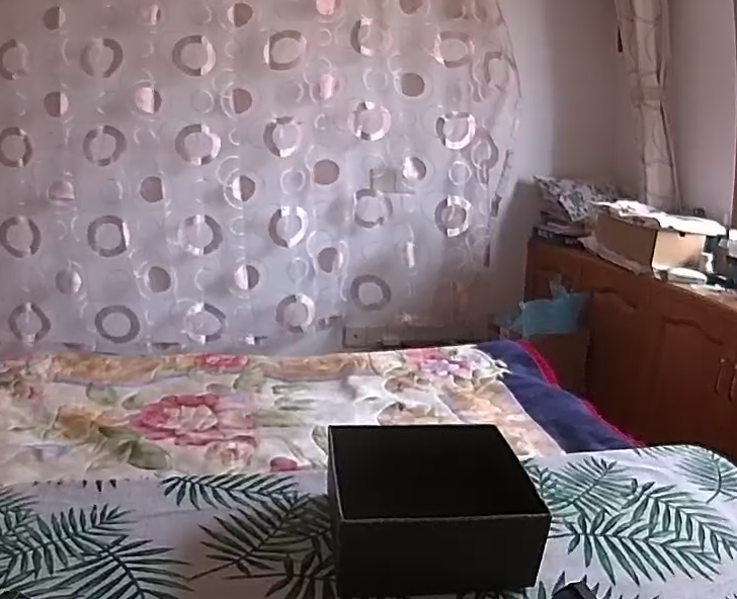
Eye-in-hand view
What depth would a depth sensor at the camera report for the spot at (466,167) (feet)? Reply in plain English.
Close to 7.6 feet.
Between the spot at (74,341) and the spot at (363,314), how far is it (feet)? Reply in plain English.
About 3.5 feet.
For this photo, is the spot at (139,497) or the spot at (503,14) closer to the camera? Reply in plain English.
The nearer one is the spot at (139,497).
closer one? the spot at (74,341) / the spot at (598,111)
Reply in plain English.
The spot at (74,341) is closest.
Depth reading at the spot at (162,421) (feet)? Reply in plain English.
It's 3.9 feet away.
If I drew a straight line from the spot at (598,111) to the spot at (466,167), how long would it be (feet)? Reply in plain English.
2.2 feet or so.
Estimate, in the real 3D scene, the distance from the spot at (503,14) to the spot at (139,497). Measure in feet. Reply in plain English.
Estimated: 7.6 feet.
